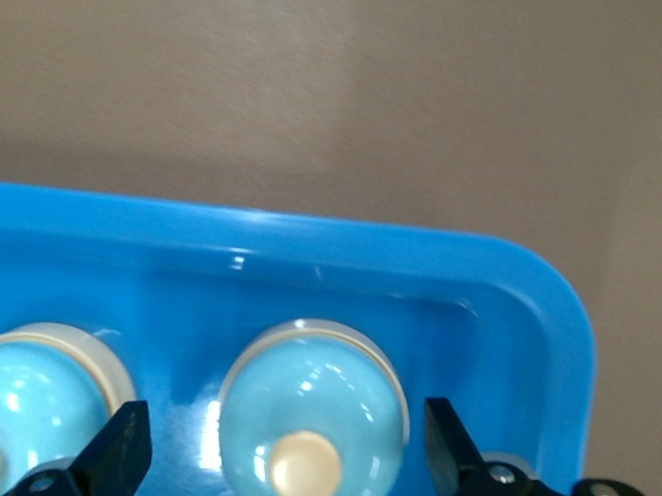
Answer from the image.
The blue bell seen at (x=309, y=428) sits 130 millimeters from the camera.
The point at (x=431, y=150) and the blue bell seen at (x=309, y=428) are 103 millimeters apart.
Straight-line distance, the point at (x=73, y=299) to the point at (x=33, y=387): 39 millimeters.
